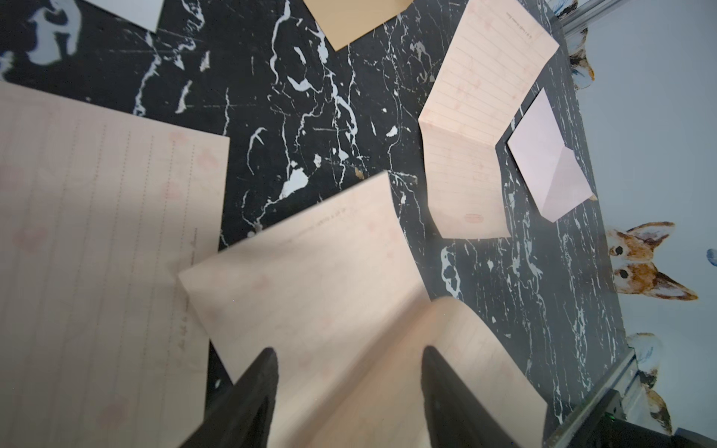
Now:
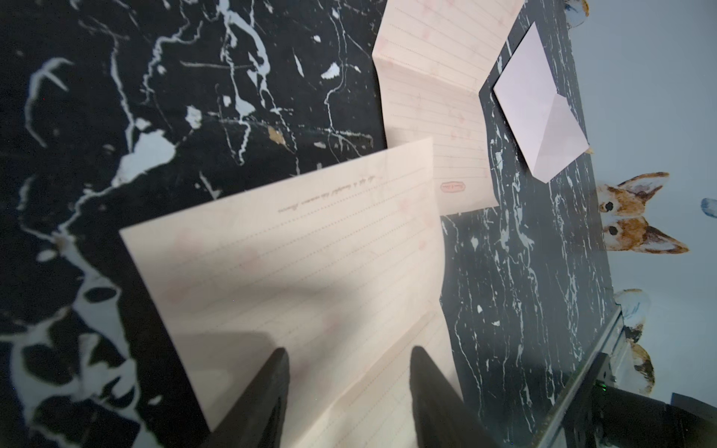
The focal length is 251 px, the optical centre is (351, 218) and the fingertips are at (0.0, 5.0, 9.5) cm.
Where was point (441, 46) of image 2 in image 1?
[468, 113]
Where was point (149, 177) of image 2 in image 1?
[295, 195]
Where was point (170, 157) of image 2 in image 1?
[305, 184]
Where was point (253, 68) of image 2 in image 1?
[348, 130]
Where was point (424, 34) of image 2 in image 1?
[456, 106]
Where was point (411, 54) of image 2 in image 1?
[446, 119]
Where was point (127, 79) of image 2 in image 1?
[288, 138]
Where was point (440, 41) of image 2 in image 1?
[467, 110]
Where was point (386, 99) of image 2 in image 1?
[427, 150]
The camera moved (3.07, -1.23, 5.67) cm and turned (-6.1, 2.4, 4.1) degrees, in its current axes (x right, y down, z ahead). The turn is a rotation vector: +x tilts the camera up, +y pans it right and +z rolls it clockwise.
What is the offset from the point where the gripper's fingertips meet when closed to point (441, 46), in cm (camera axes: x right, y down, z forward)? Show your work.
Same point in image 1: (468, 113)
Lens distortion: small
With the camera's turn undone = (468, 113) rotated by (6.1, -2.4, -4.1) degrees = (452, 74)
Disparity in y = 74 − 46 = 28 px
Pixels from centre = 74 − 218 = -144 px
Depth = (focal length × move down − pixels from centre × move ahead) ÷ disparity = (251 × (-1.23) − (-144) × 5.67) ÷ 28 = (-308.73 − (-816.48)) ÷ 28 = 507.75 ÷ 28 = 18.1 cm
Right of the camera ≈ 6.6 cm
Down from the camera ≈ -11.7 cm
From the fingertips = (right, down, depth) − fingertips = (6.6, -11.7, 18.1) − (0.0, 5.0, 9.5) = (6.6, -16.7, 8.6) cm
Between the fingers? no
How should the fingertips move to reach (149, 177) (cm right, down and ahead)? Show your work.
Same point in image 1: (295, 195)
Lens distortion: small
With the camera's turn undone = (295, 195) rotated by (6.1, -2.4, -4.1) degrees = (280, 172)
Disparity in x = 280 − 149 = 131 px
Pixels from centre = 280 − 351 = -71 px
Depth = (focal length × move right − pixels from centre × move ahead) ÷ disparity = (251 × 3.07 − (-71) × 5.67) ÷ 131 = (770.57 − (-402.57)) ÷ 131 = 1173.14 ÷ 131 = 9.0 cm
Right of the camera = (x − centre x) × depth ÷ focal length = (149 − 351) × 9.0 ÷ 251 = -7.2 cm
Down from the camera = (y − centre y) × depth ÷ focal length = (177 − 218) × 9.0 ÷ 251 = -1.5 cm
From the fingertips = (right, down, depth) − fingertips = (-7.2, -1.5, 9.0) − (0.0, 5.0, 9.5) = (-7.2, -6.5, -0.5) cm
Between the fingers? no
